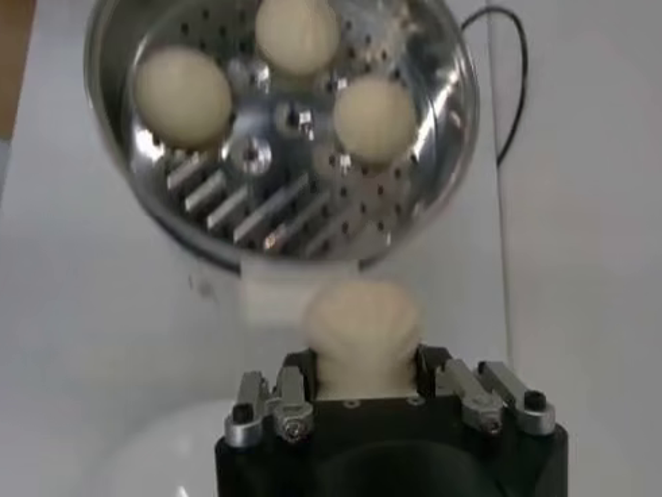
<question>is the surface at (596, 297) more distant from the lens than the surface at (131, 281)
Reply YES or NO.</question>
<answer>YES</answer>
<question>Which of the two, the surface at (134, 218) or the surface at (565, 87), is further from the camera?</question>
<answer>the surface at (565, 87)</answer>
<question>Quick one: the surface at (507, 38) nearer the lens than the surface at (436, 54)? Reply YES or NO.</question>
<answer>NO</answer>
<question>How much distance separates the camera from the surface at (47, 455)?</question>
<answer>44.1 cm</answer>
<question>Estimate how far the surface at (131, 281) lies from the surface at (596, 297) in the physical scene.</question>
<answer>62.1 cm</answer>
